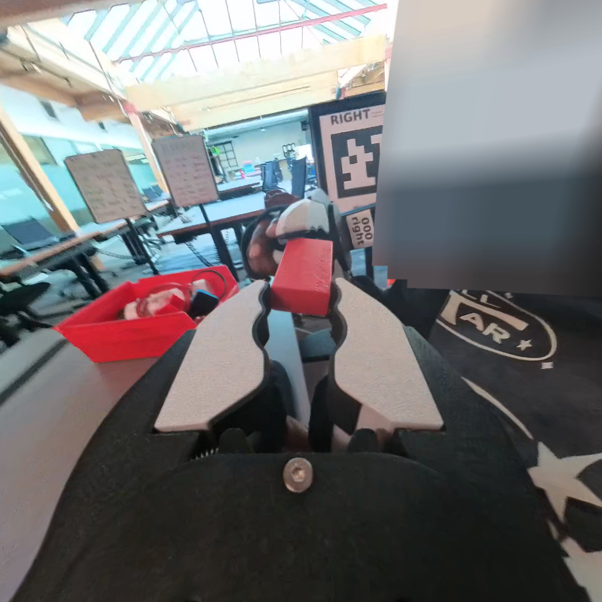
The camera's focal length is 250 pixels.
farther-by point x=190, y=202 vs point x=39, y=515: 1109 mm
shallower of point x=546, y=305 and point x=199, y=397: point x=199, y=397
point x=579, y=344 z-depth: 188 mm
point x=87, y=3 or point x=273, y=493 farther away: point x=87, y=3
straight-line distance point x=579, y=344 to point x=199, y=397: 263 mm
